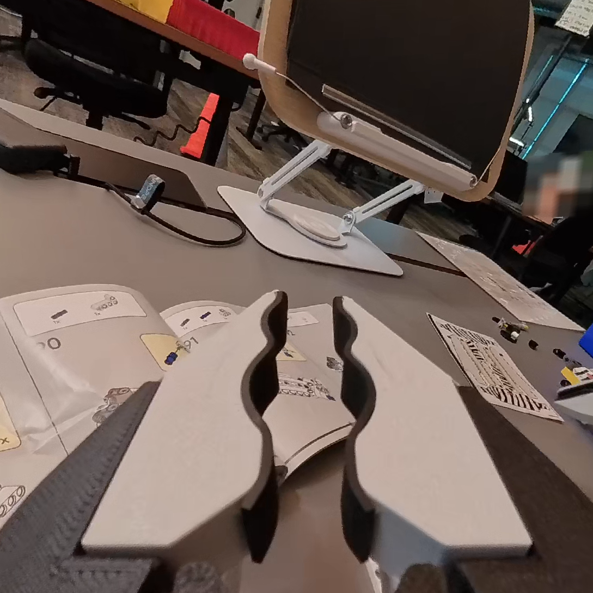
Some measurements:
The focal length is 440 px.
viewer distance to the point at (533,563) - 2.2 in
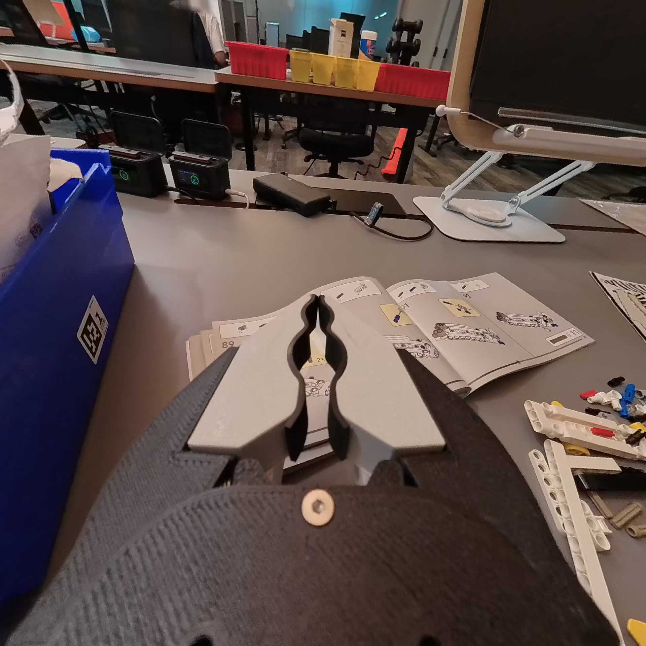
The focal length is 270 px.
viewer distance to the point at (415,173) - 125.0 in
